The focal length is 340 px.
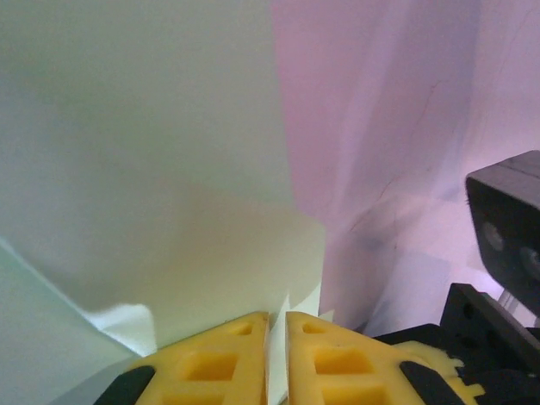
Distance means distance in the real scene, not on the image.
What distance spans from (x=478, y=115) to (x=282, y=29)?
7.47 inches

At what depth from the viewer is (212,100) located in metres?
0.075

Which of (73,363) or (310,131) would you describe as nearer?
(73,363)

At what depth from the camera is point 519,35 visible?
257mm

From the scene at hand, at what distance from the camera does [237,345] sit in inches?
2.81

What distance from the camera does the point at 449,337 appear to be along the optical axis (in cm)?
12.7

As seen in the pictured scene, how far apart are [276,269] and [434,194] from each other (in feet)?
0.416

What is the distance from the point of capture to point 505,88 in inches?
10.12

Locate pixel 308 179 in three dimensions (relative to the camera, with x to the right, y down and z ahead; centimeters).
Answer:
(1.2, -0.7, 10.5)

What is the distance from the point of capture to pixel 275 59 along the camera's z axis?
8.6cm

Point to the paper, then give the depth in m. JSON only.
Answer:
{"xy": [168, 168], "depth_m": 0.071}

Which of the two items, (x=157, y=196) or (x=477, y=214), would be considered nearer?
(x=157, y=196)

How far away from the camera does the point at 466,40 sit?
0.179m

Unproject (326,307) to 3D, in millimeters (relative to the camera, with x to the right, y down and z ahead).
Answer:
(21, 40, 128)

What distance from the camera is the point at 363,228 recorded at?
137mm

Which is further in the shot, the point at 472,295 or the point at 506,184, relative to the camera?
the point at 472,295

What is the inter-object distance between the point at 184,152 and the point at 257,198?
25mm
